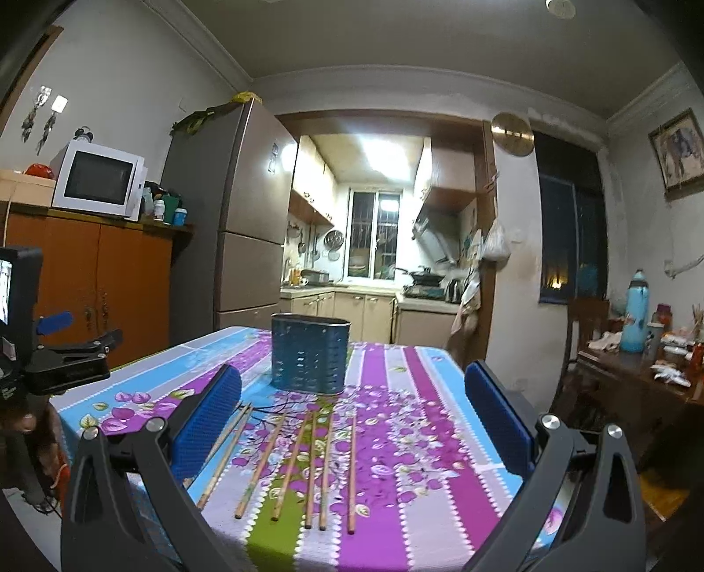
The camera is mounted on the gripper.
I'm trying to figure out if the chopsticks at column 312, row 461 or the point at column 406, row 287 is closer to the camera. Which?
The chopsticks at column 312, row 461.
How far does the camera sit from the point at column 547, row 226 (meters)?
1.51 m.
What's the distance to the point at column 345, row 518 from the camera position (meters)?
0.20 m.
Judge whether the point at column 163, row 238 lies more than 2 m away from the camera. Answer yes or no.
No.
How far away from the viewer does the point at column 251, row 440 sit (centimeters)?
31 cm.
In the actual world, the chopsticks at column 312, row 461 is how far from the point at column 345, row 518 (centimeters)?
10 cm.
